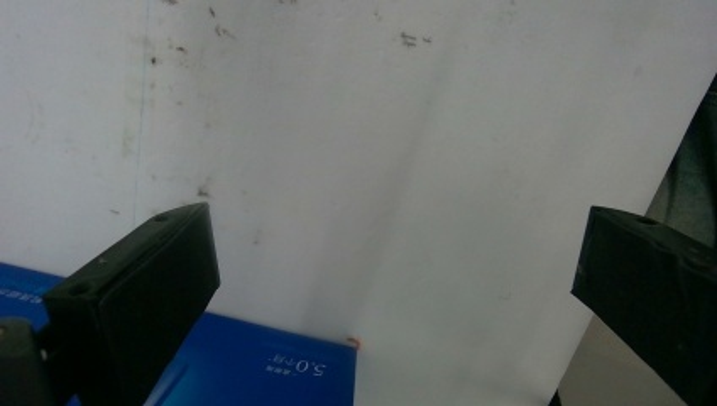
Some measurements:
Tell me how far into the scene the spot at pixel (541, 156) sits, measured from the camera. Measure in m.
Depth: 0.206m.
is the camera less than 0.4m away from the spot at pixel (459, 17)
Yes
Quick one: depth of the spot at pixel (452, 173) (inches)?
It's roughly 8.3in from the lens.
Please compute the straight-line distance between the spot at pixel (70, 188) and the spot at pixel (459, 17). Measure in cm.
Around 24.3cm.
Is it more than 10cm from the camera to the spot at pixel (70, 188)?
Yes
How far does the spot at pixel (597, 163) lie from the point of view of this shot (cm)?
Roughly 20.6cm from the viewpoint.
